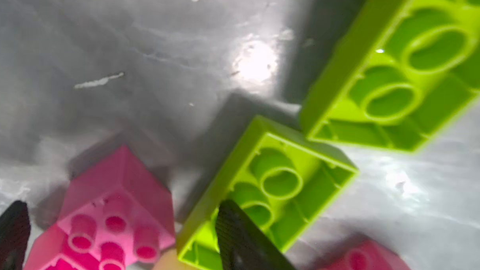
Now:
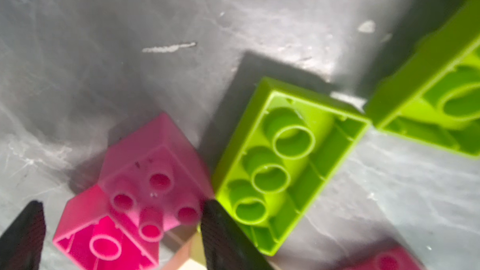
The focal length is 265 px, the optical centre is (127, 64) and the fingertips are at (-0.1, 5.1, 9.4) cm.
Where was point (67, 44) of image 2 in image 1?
[1, 91]
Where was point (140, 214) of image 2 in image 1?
[100, 252]
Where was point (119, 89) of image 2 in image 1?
[61, 127]
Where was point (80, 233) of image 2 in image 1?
out of view
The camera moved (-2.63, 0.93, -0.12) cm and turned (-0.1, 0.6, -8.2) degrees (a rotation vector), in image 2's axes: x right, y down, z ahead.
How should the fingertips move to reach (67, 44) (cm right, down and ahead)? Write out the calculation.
In image 1: (1, 91)
Lens distortion: small
With the camera's turn undone = (1, 91) rotated by (0.1, -0.6, 8.2) degrees = (-5, 72)
Disparity in x = -5 - 67 = -72 px
Pixels from centre = -5 - 127 = -132 px
Depth = (focal length * move right - pixels from centre * move ahead) / disparity = (265 * (-2.63) - (-132) * (-0.12)) / (-72) = (-696.95 - 15.84) / (-72) = -712.79 / (-72) = 9.9 cm
Right of the camera = (x - centre x) * depth / focal length = (67 - 127) * 9.9 / 265 = -2.2 cm
Down from the camera = (y - centre y) * depth / focal length = (44 - 64) * 9.9 / 265 = -0.7 cm
From the fingertips = (right, down, depth) - fingertips = (-2.2, -0.7, 9.9) - (-0.1, 5.1, 9.4) = (-2.1, -5.8, 0.5) cm
Would the fingertips close on that exact spot? no
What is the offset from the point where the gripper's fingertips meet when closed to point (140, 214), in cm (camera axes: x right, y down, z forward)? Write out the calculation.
In image 1: (100, 252)
Lens distortion: small
With the camera's turn undone = (100, 252) rotated by (0.1, -0.6, 8.2) degrees = (71, 246)
Disparity in x = 71 - 140 = -69 px
Pixels from centre = 71 - 127 = -56 px
Depth = (focal length * move right - pixels from centre * move ahead) / disparity = (265 * (-2.63) - (-56) * (-0.12)) / (-69) = (-696.95 - 6.72) / (-69) = -703.67 / (-69) = 10.2 cm
Right of the camera ~ 0.5 cm
Down from the camera ~ 5.4 cm
From the fingertips = (right, down, depth) - fingertips = (0.5, 5.4, 10.2) - (-0.1, 5.1, 9.4) = (0.6, 0.3, 0.8) cm
Would the fingertips close on that exact spot? maybe
